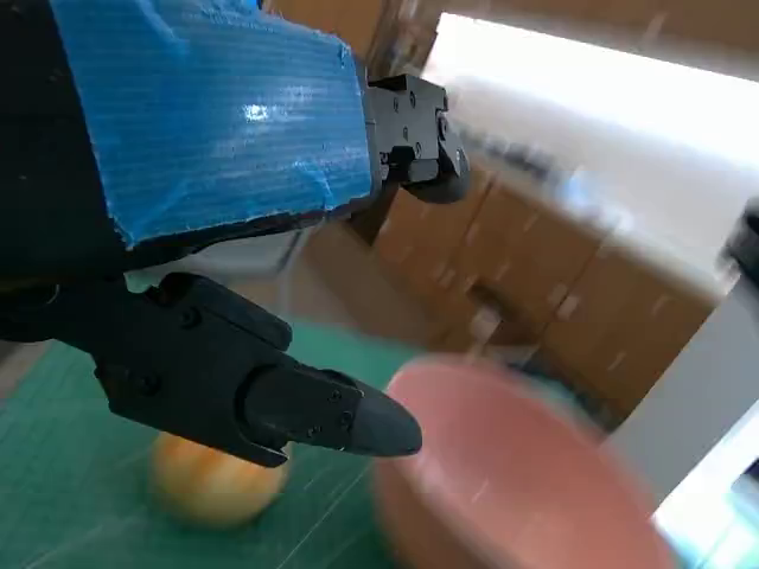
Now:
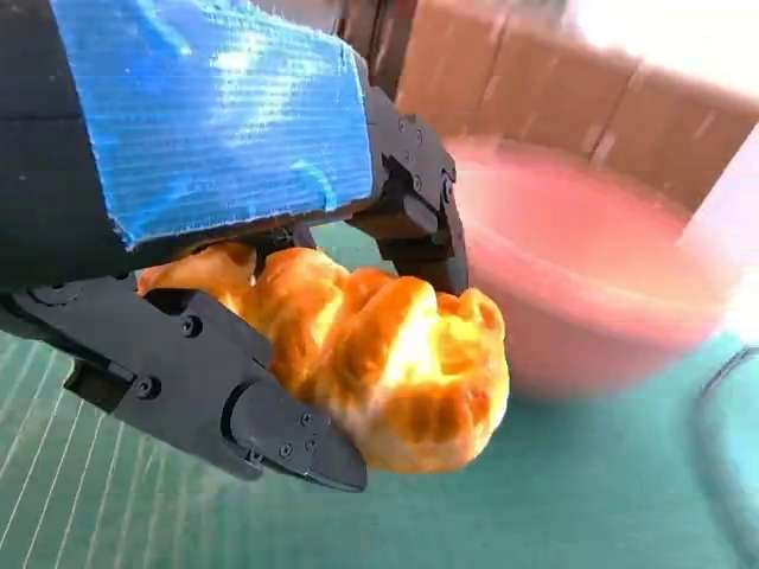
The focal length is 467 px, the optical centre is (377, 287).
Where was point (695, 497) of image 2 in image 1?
out of view
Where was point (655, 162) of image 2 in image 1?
[613, 329]
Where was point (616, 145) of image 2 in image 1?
[578, 307]
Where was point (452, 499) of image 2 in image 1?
out of view
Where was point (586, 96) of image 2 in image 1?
[557, 256]
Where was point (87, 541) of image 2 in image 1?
out of view
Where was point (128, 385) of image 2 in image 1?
on the gripper
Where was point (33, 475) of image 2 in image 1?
out of view
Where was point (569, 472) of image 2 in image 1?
out of view
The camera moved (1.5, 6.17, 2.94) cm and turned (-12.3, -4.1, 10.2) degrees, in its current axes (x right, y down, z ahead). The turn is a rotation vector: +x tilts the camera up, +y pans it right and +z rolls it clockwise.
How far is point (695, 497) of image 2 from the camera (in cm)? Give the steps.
In image 1: out of view, so can't triangulate
Estimated depth ≈ 25.2 cm
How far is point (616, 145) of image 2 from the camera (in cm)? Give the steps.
In image 1: (578, 307)
Lens distortion: small
Without the rotation = (578, 307) rotated by (12.3, 4.1, -10.2) degrees = (615, 164)
Parallax in y = 164 - 145 = 19 px
Pixels from centre = 164 - 287 = -123 px
Depth = (focal length * move down - pixels from centre * move ahead) / parallax = (467 * 6.17 - (-123) * 2.94) / 19 = (2881.39 - (-361.62)) / 19 = 3243.01 / 19 = 170.7 cm
